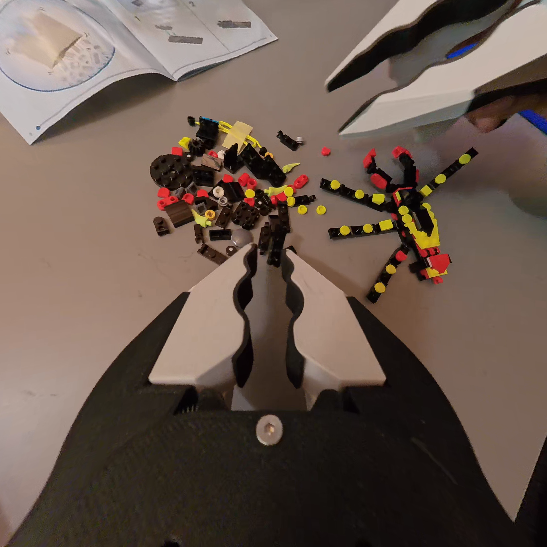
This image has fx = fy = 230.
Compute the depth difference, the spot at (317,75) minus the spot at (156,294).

97 millimetres

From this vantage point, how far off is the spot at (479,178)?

256 millimetres

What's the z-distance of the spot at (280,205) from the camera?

191 millimetres

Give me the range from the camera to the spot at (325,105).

241 millimetres

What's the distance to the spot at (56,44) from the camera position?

172 millimetres

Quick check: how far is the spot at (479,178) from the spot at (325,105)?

189 millimetres

